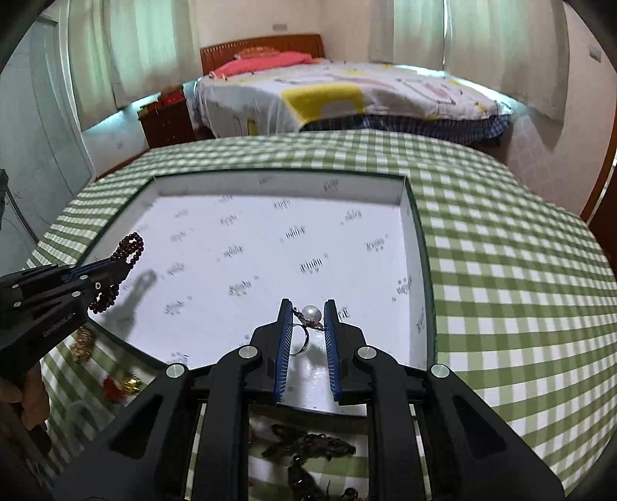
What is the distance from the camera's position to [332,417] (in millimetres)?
114

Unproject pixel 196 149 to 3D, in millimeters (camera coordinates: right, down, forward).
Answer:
(-230, -204, 421)

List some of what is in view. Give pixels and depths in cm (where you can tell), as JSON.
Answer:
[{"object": "pearl ring", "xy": [310, 314]}, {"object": "green checked cloth", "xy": [501, 269], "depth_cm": 17.3}]

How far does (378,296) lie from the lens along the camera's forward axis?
16.9cm

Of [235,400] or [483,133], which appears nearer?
[235,400]

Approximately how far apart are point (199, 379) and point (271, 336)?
0.109ft

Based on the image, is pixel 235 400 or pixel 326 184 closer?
pixel 235 400

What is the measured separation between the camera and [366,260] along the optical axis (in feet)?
0.635

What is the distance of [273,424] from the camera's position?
11.2 cm

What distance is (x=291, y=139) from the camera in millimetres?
427

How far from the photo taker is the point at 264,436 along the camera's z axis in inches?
4.21

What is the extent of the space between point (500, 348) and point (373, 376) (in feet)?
0.473

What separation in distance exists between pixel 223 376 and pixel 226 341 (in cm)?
9.7

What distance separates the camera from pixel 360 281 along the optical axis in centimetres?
18.0

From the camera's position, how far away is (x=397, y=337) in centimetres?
14.5

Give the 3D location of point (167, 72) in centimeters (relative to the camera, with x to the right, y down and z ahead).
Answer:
(-133.2, -167.3, 148.3)

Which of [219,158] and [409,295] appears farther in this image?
[219,158]

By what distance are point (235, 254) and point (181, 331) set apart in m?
0.085
